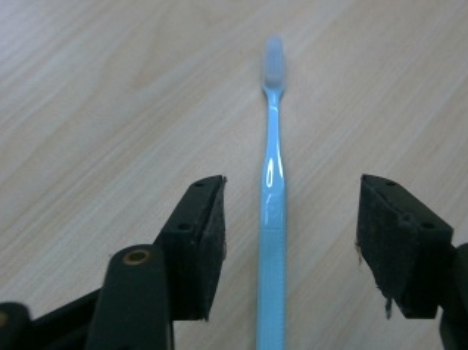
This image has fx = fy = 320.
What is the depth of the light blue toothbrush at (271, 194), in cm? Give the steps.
True span ≈ 1.1 cm
Endpoints: (261, 194), (284, 194)
Span in the image = 284 - 261 = 23 px
Distance from the camera = focal length * true span / span in the image = 320 * 1.1 / 23 = 15.3 cm
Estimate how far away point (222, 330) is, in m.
0.14
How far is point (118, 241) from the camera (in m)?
0.15
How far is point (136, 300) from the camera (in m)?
0.05
